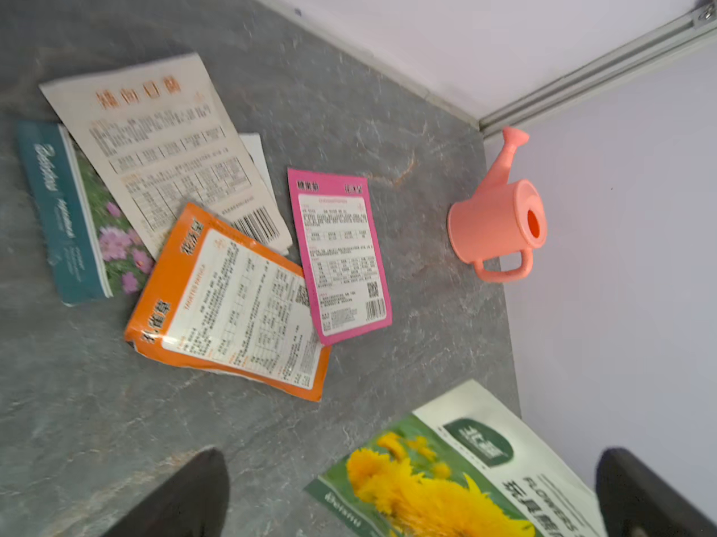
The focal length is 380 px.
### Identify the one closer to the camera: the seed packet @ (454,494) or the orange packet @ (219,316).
The seed packet

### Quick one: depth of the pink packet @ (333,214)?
Approximately 43.1 cm

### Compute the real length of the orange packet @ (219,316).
Approximately 17.2 cm

